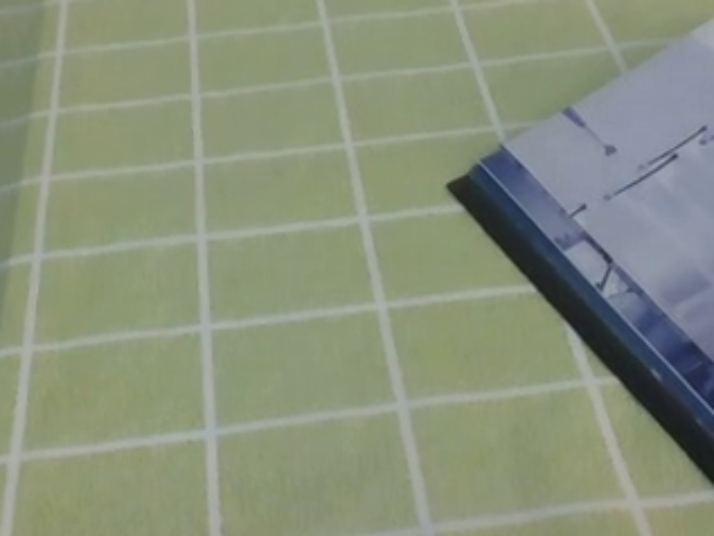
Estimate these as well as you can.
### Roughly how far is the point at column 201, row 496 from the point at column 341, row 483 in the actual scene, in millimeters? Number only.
33

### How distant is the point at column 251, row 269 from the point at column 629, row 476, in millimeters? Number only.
128

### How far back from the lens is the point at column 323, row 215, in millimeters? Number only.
412

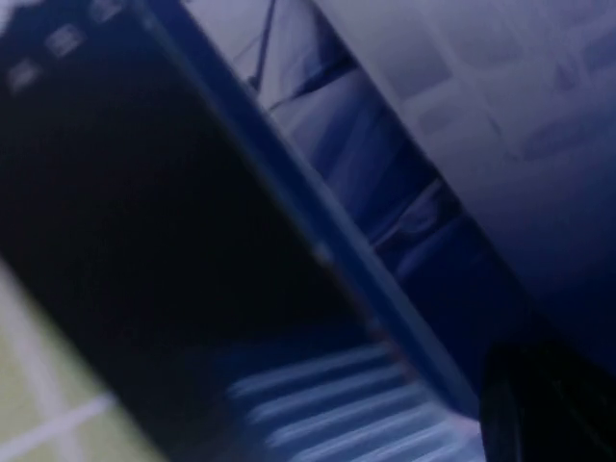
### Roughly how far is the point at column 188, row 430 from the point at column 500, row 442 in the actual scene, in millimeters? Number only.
68

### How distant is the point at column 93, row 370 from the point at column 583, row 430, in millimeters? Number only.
98

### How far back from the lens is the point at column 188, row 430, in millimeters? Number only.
132

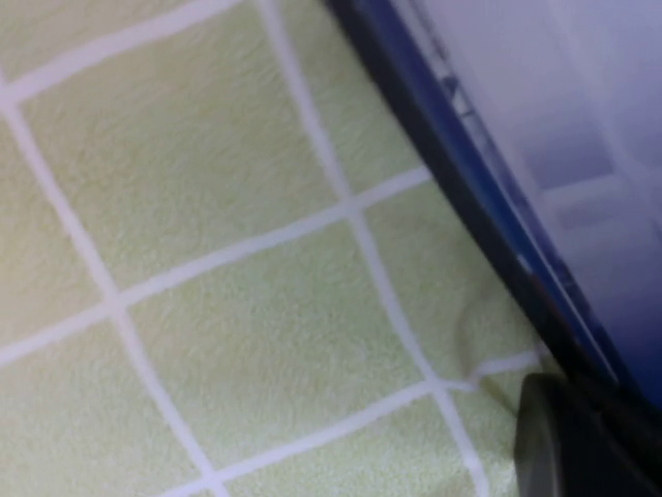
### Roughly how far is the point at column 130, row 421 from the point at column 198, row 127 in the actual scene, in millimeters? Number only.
63

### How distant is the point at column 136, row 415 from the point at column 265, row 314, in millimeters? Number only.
36

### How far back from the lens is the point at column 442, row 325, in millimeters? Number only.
127

